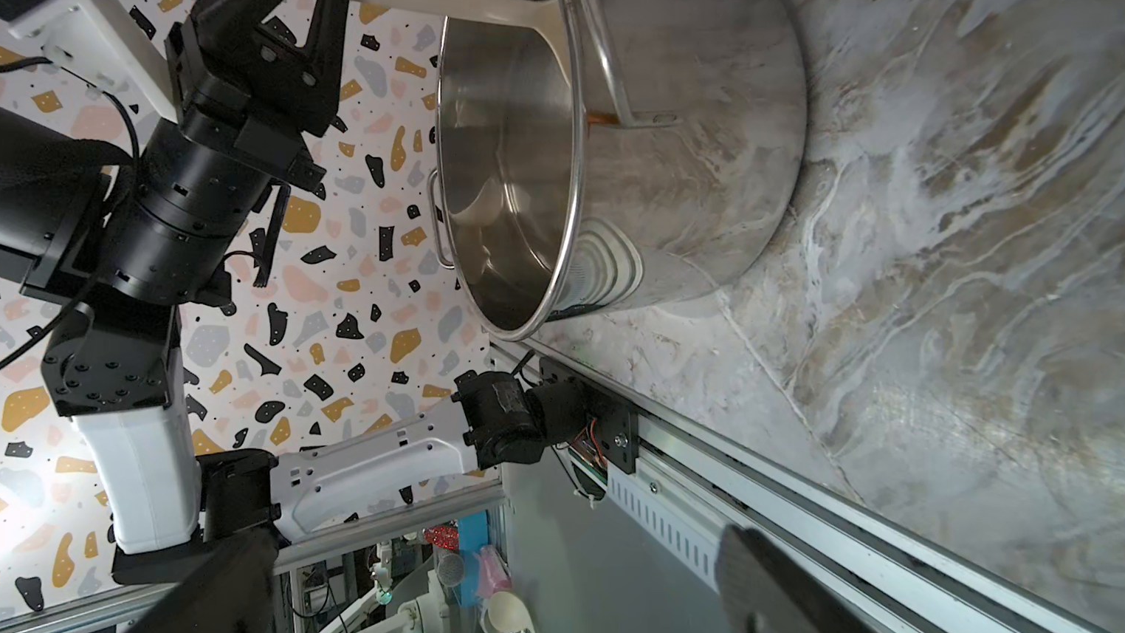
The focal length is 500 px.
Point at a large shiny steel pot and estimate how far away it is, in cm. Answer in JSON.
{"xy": [616, 180], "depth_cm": 25.1}
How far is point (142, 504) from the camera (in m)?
0.379
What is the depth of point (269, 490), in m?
0.466
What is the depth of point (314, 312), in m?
0.775
